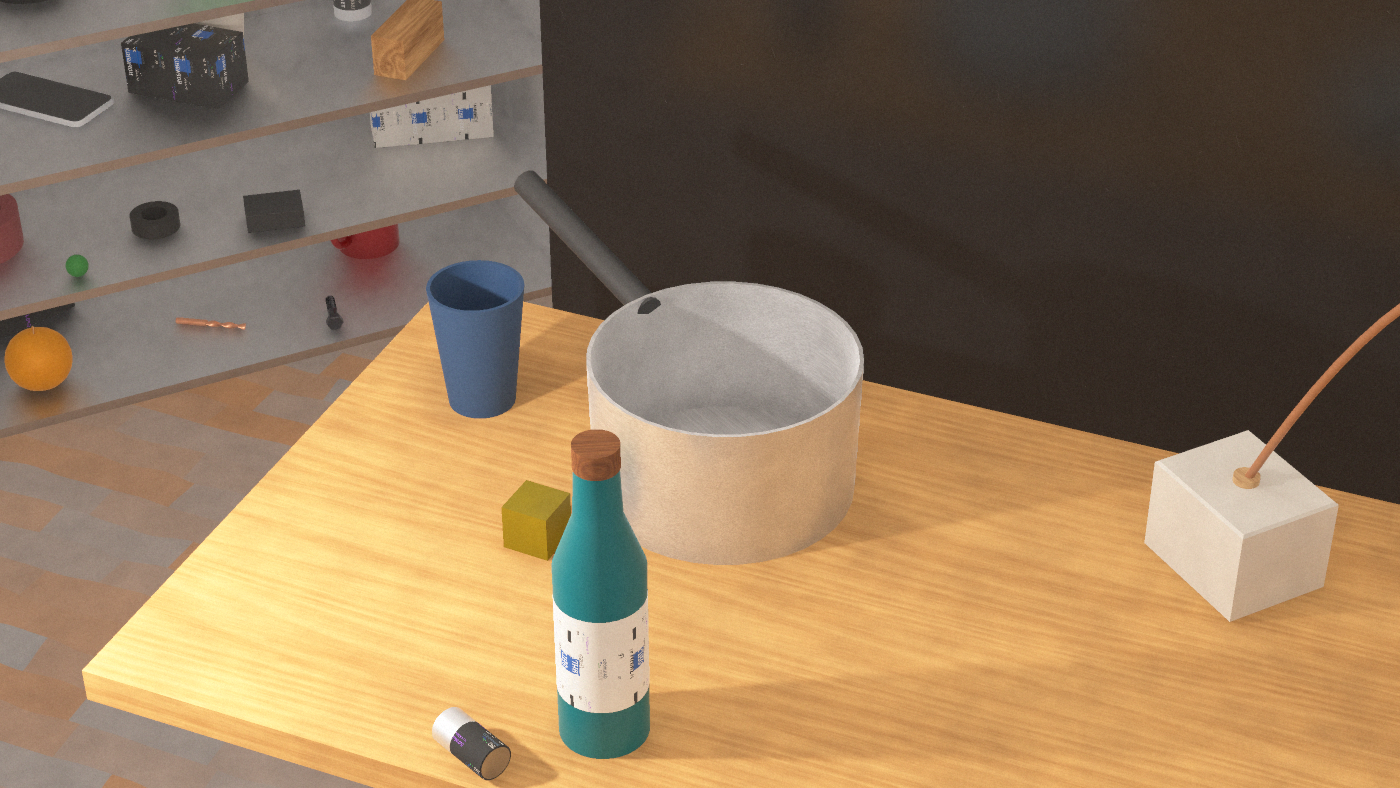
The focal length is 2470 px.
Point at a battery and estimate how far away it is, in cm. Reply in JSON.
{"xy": [471, 743], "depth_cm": 157.5}
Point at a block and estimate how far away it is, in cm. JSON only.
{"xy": [535, 519], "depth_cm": 174.9}
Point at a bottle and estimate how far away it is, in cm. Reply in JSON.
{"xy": [600, 610], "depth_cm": 152.6}
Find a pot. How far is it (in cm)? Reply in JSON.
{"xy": [719, 387], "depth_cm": 190.6}
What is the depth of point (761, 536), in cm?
175.0
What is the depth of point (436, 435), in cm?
189.1
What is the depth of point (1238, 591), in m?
1.693
